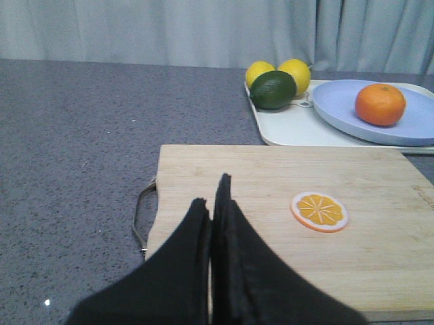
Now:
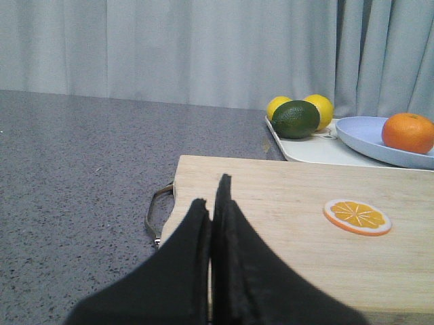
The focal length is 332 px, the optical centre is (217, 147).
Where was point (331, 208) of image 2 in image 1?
[297, 203]
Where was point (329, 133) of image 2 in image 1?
[306, 99]
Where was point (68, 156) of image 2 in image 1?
[53, 147]
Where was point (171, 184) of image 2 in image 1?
[154, 181]
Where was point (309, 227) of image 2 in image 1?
[277, 227]
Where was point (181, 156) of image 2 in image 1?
[162, 146]
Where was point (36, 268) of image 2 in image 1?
[41, 282]
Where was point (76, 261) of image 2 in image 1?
[75, 272]
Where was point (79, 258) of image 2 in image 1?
[77, 269]
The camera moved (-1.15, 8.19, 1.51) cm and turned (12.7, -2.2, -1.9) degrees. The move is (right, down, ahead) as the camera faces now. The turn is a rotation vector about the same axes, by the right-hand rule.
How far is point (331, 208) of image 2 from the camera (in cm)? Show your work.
Match in image 1: (297, 203)
Lens distortion: small
With the camera's turn undone = (297, 203) rotated by (-12.7, 2.2, 1.9) degrees = (313, 287)
Disparity in y = 287 − 208 = 79 px
Pixels from centre = 287 − 147 = 140 px
Depth = (focal length × move down − pixels from centre × move ahead) ÷ disparity = (332 × 8.19 − 140 × 1.51) ÷ 79 = (2719.08 − 211.4) ÷ 79 = 2507.68 ÷ 79 = 31.7 cm
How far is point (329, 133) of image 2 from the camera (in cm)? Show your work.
Match in image 1: (306, 99)
Lens distortion: small
With the camera's turn undone = (306, 99) rotated by (-12.7, 2.2, 1.9) degrees = (320, 176)
Disparity in y = 176 − 133 = 43 px
Pixels from centre = 176 − 147 = 29 px
Depth = (focal length × move down − pixels from centre × move ahead) ÷ disparity = (332 × 8.19 − 29 × 1.51) ÷ 43 = (2719.08 − 43.79) ÷ 43 = 2675.29 ÷ 43 = 62.2 cm
